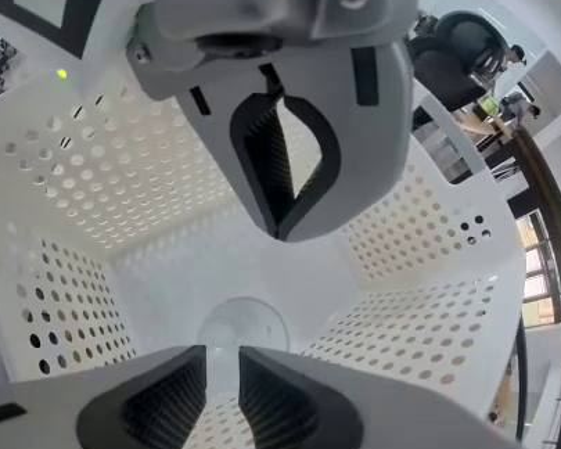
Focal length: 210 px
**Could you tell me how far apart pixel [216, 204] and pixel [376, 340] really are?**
0.250 metres

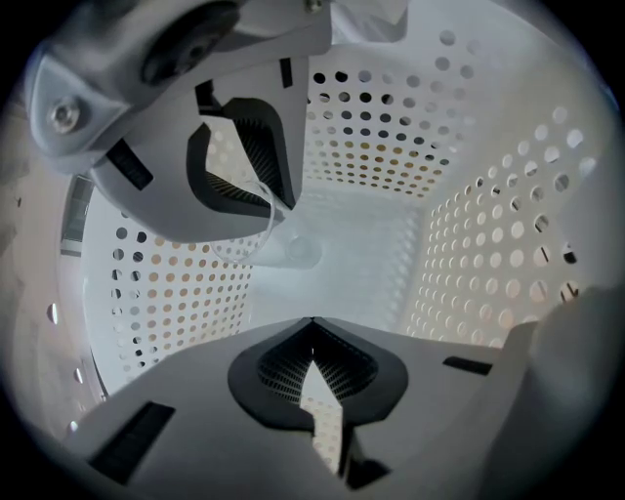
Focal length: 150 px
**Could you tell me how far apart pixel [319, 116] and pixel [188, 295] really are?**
0.225 metres

